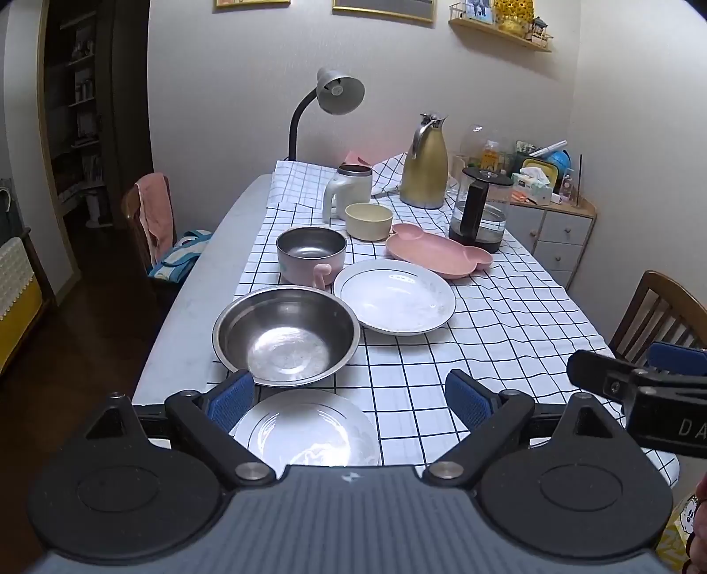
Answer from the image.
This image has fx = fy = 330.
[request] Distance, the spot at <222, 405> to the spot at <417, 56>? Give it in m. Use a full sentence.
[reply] Between the spot at <222, 405> and the spot at <417, 56>, the distance is 1.331 metres.
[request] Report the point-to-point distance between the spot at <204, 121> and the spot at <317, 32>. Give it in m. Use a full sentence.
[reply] The vector from the spot at <204, 121> to the spot at <317, 32> has a length of 0.547 metres.
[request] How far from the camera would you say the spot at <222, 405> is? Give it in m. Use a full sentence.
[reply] Relative to the camera, the spot at <222, 405> sits at a depth of 0.106 metres.
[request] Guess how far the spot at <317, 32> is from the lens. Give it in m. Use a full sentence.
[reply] The spot at <317, 32> is at a depth of 0.921 metres.
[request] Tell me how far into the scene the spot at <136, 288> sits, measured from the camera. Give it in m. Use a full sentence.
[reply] The range from the camera to the spot at <136, 288> is 1.701 metres.
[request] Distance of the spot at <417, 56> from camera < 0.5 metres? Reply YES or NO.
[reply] NO
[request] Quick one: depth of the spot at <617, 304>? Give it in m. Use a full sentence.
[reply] The camera is separated from the spot at <617, 304> by 0.981 metres.
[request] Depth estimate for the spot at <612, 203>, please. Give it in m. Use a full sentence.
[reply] Along the camera's viewing axis, the spot at <612, 203> is 0.968 metres out.
